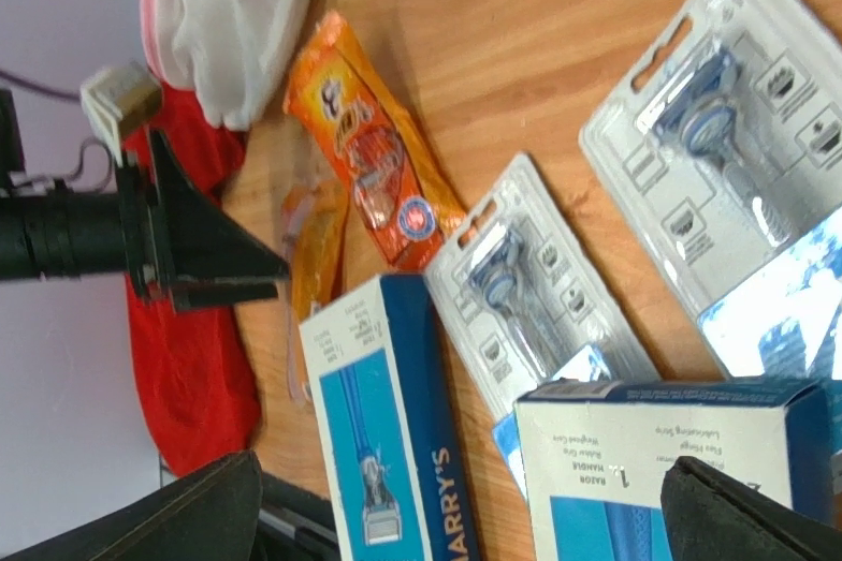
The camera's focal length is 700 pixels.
[INFO] the white-faced razor box at x=371, y=338 horizontal side vs hand: Left.
[INFO] the orange packet at x=337, y=100 horizontal side vs hand: Left.
[INFO] end effector to the orange packet at x=337, y=100 axial: 13 inches.
[INFO] the white-faced razor box at x=371, y=338 approach depth from fingertips: 8 inches.
